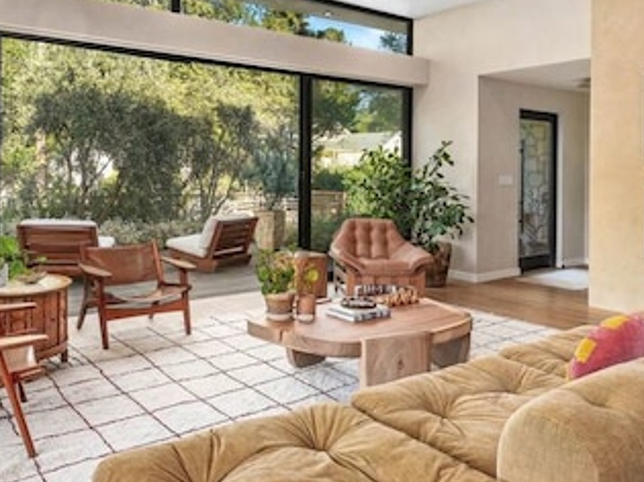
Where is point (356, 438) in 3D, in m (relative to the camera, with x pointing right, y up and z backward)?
(0.09, -0.56, -1.79)

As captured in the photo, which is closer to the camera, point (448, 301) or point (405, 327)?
point (405, 327)

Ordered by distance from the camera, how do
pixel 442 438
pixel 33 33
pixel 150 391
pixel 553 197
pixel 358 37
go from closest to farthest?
pixel 442 438 < pixel 150 391 < pixel 33 33 < pixel 358 37 < pixel 553 197

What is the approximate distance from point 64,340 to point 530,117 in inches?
245

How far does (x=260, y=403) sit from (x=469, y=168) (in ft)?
14.6

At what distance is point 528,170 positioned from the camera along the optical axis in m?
7.73

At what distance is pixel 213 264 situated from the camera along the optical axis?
549 cm

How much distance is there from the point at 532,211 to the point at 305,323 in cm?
541

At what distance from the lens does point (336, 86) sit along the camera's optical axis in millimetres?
6514

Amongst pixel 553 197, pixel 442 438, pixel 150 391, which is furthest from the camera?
pixel 553 197

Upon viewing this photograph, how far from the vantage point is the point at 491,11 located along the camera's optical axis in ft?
20.6

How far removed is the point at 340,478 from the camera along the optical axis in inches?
62.5

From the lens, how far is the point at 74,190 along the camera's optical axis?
15.3 ft

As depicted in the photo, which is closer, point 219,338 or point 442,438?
point 442,438

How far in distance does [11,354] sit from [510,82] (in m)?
6.19

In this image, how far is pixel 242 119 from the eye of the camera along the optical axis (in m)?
5.74

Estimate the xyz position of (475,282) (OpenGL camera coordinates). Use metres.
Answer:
(1.70, -0.43, -6.89)

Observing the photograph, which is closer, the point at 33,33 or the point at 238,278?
the point at 33,33

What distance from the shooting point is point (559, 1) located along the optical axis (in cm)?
573

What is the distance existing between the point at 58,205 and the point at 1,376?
8.16 ft

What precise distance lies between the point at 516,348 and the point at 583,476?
1.38 meters

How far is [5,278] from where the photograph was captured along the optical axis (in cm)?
336

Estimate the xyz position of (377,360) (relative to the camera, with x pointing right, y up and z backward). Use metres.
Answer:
(0.26, -0.59, -3.07)
